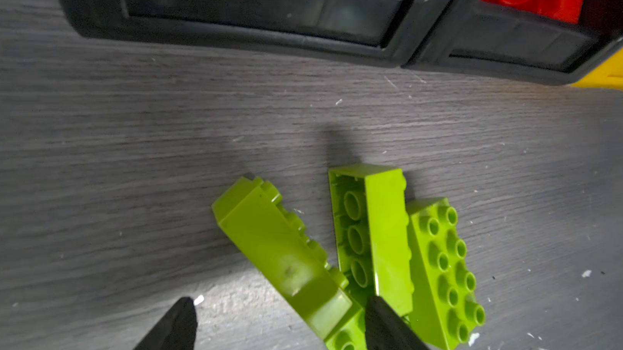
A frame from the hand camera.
<question>A speaker who always confuses left and right asks for 'the left one' of the green brick at column 366, row 188 and the lime green lego at column 259, row 225 in this picture. Which do they actually want, the lime green lego at column 259, row 225 or the green brick at column 366, row 188?</question>
<answer>the green brick</answer>
<question>Seen from the camera, does reaching the lime green lego at column 259, row 225 from its left put the hand between the green brick at column 366, row 188 and the lime green lego at column 259, row 225?</question>
<answer>no</answer>
